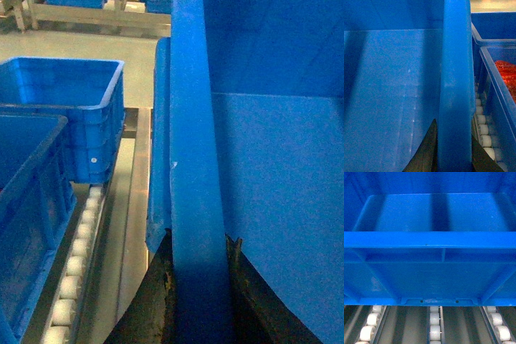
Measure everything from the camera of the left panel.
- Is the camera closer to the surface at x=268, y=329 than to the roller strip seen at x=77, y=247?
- Yep.
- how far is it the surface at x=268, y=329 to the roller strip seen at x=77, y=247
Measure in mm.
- 428 mm.
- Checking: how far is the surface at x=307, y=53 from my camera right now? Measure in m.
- 0.305 m.
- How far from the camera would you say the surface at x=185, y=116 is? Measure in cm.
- 10.1 cm.
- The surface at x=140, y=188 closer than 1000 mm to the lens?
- Yep.
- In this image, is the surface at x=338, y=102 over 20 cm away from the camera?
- Yep.
